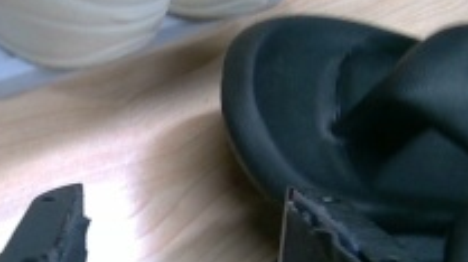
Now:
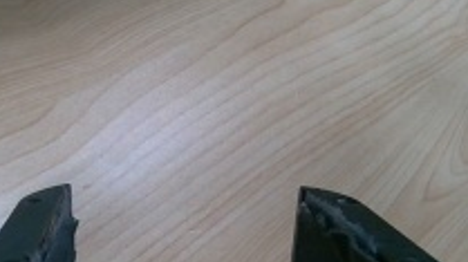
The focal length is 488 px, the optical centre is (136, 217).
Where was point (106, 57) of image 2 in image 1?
[193, 155]
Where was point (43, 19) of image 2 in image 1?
[141, 119]
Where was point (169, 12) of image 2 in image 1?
hidden
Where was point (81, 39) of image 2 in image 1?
[172, 138]
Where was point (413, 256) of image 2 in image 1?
on the gripper
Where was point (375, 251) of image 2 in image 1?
on the gripper
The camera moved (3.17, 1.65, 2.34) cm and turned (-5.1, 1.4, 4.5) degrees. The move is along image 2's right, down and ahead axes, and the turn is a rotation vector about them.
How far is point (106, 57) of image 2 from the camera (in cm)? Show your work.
Same point in image 1: (193, 155)
Lens distortion: small
Without the rotation = (193, 155) rotated by (5.1, -1.4, -4.5) degrees = (175, 107)
Parallax in x = 175 - 106 = 69 px
Pixels from centre = 175 - 136 = 39 px
Depth = (focal length × move right - pixels from centre × move ahead) / parallax = (488 × 3.17 - 39 × 2.34) / 69 = (1546.96 - 91.26) / 69 = 1455.7 / 69 = 21.1 cm
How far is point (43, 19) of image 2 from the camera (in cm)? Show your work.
Same point in image 1: (141, 119)
Lens distortion: small
Without the rotation = (141, 119) rotated by (5.1, -1.4, -4.5) degrees = (119, 73)
Parallax in x = 119 - 43 = 76 px
Pixels from centre = 119 - 136 = -17 px
Depth = (focal length × move right - pixels from centre × move ahead) / parallax = (488 × 3.17 - (-17) × 2.34) / 76 = (1546.96 - (-39.78)) / 76 = 1586.74 / 76 = 20.9 cm
